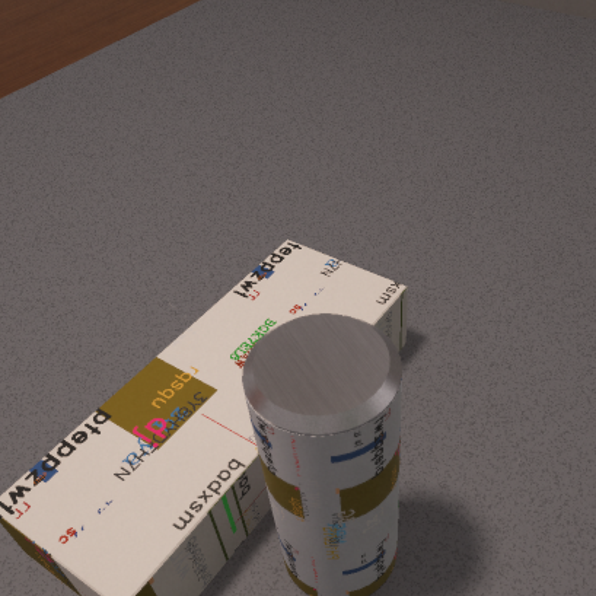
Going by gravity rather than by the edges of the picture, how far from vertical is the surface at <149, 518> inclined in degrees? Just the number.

90

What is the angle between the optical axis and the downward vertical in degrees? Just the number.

48

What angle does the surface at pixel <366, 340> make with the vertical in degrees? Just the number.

90

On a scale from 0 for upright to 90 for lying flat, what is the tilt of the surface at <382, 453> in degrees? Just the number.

0

